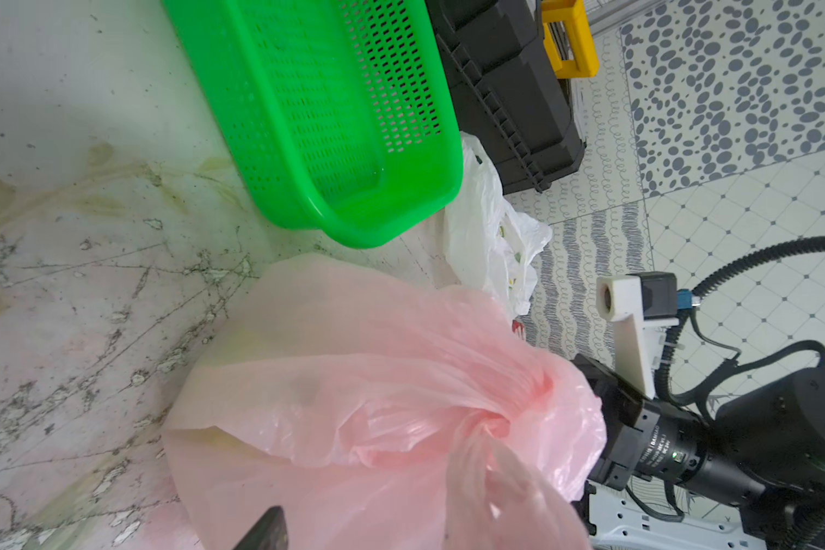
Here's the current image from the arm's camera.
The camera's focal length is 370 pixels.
1. Horizontally, relative to the white plastic bag at (493,237), is the basket at (319,75) left or right in the picture?
Left
2. After a forward step of 23 centimeters, would the gripper's fingertips sit beyond the white plastic bag at (493,237)?
No
3. To get the white plastic bag at (493,237) to the basket at (319,75), which way does it have to go in the frame: down or up?
Up
